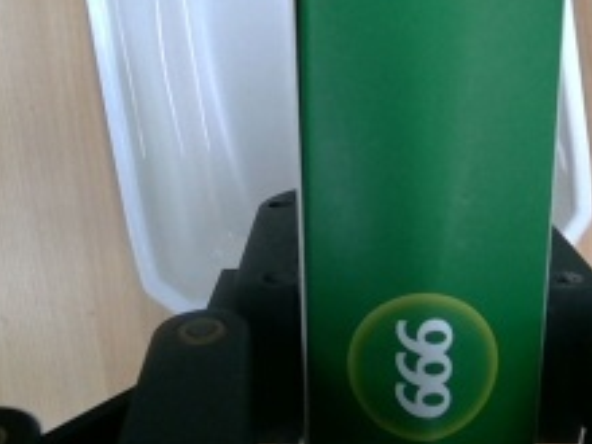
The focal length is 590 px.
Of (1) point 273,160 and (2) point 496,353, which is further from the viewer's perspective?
(1) point 273,160

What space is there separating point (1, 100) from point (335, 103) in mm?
334

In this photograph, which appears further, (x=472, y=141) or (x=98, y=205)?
(x=98, y=205)

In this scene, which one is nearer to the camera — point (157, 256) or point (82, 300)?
point (157, 256)

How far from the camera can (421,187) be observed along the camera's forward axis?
0.07 meters

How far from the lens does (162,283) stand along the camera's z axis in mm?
225

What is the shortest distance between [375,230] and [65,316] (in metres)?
0.33

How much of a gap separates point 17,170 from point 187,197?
0.10 meters

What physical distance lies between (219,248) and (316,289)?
0.28 metres

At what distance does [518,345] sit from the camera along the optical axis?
0.229 feet

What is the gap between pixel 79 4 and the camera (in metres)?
0.34

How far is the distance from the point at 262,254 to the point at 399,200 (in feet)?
0.10

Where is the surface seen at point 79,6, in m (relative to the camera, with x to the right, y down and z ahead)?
(-0.122, -0.123, 0.340)

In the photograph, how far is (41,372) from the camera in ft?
1.18

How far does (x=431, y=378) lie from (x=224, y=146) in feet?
0.94

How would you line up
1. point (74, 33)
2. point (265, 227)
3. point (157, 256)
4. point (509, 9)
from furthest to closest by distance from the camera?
point (74, 33)
point (157, 256)
point (265, 227)
point (509, 9)

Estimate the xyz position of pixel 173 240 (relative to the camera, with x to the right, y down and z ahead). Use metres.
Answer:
(-0.071, 0.011, 0.351)

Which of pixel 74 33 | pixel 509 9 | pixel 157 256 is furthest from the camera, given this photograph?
pixel 74 33

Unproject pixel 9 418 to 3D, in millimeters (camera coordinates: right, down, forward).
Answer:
(-30, 21, 64)

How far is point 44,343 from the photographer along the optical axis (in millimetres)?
359

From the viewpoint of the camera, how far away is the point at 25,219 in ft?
1.15

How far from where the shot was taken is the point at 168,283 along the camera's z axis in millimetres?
226

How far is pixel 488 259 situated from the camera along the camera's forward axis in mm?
67
